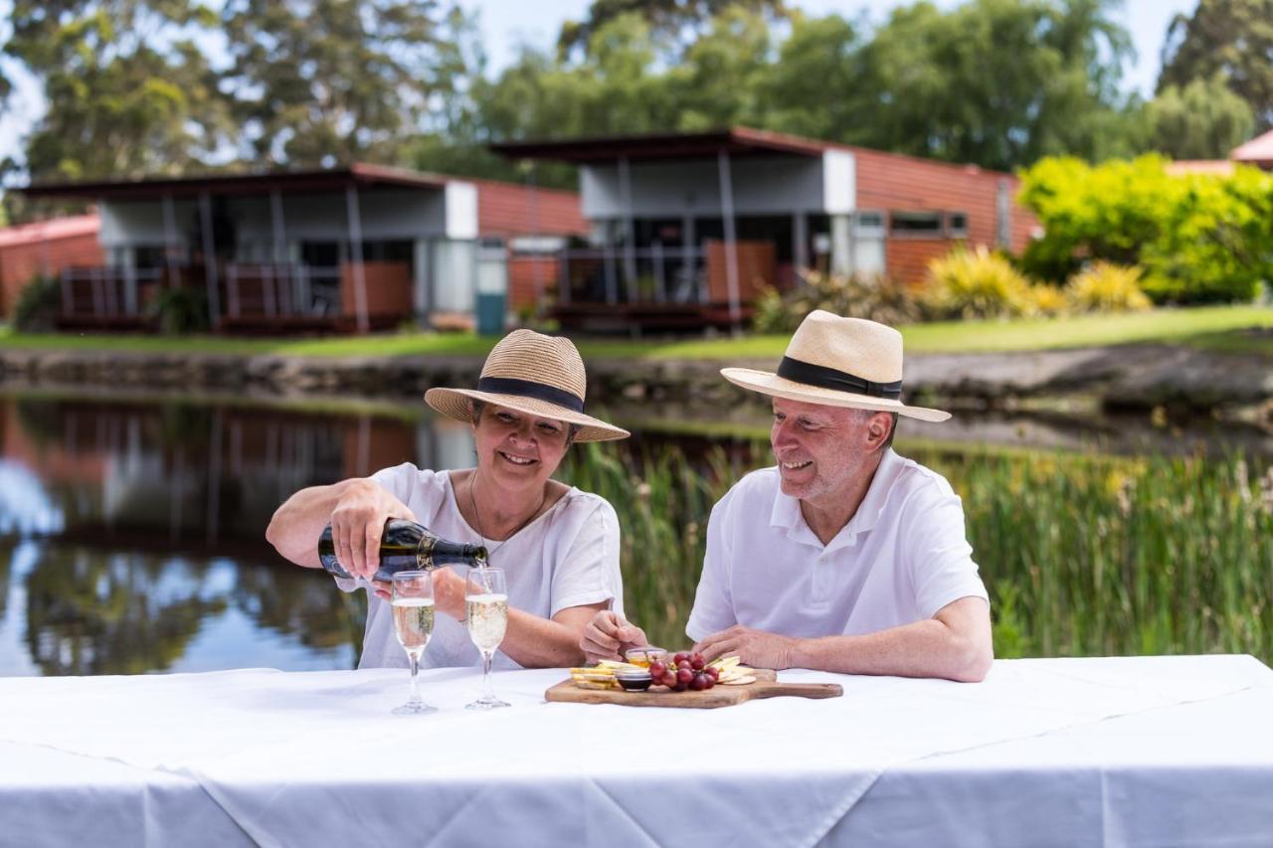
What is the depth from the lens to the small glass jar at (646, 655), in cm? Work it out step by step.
Edges: (625, 660), (668, 654)
Real size across the line of sight ≈ 7.4 cm
Size in the image = √((668 - 625)² + (660 - 654)²) = 43 px
Focal length ≈ 1700 px
Depth = focal length · real size / size in the image = 1700 · 7.4 / 43 = 292.6 cm
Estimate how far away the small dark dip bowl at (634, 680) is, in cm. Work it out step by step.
Edges: (616, 680), (652, 680)
Real size across the line of sight ≈ 5.7 cm
Size in the image = 652 - 616 = 36 px
Depth = focal length · real size / size in the image = 1700 · 5.7 / 36 = 269.2 cm
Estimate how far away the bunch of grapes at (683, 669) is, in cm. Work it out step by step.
Edges: (650, 673), (718, 671)
Real size across the line of sight ≈ 10.6 cm
Size in the image = √((718 - 650)² + (673 - 671)²) = 68 px
Depth = focal length · real size / size in the image = 1700 · 10.6 / 68 = 265.0 cm
